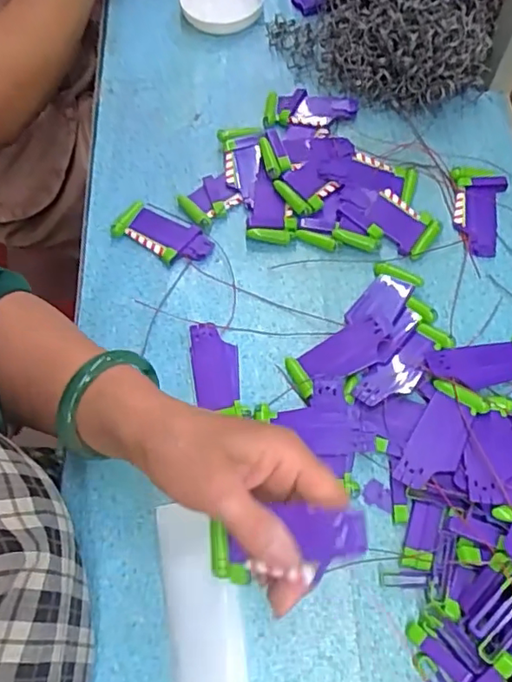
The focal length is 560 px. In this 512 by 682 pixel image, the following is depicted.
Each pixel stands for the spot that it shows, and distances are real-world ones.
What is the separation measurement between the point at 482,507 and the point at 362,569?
94 mm

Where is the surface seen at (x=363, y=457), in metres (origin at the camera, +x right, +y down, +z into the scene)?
(0.079, 0.087, 0.418)

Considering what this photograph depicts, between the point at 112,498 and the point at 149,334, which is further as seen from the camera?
the point at 149,334

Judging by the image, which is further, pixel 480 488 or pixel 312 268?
pixel 312 268

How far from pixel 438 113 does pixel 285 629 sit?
0.484 metres

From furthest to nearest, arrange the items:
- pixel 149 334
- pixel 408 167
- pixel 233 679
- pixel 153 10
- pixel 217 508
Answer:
pixel 153 10
pixel 408 167
pixel 149 334
pixel 233 679
pixel 217 508

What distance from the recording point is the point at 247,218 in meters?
0.512

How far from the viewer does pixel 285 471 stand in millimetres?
295

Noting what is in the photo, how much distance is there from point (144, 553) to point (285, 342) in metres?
0.195

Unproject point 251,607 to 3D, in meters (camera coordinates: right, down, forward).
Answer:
(-0.003, 0.183, 0.388)

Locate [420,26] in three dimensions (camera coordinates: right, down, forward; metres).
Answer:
(0.152, -0.291, 0.520)

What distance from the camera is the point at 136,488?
424 millimetres

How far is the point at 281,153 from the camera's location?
1.718 ft

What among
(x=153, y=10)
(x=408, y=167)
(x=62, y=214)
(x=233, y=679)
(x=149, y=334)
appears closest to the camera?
(x=233, y=679)

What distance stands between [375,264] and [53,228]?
51.4 centimetres

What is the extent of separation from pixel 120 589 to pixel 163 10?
0.602 m

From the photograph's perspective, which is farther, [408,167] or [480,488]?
[408,167]

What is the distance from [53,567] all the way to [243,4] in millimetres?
595

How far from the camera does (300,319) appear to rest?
0.478 metres

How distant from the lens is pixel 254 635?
1.256 ft

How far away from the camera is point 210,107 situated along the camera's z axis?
0.581m

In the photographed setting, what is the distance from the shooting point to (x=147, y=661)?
0.380 m

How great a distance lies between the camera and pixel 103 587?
0.398 meters
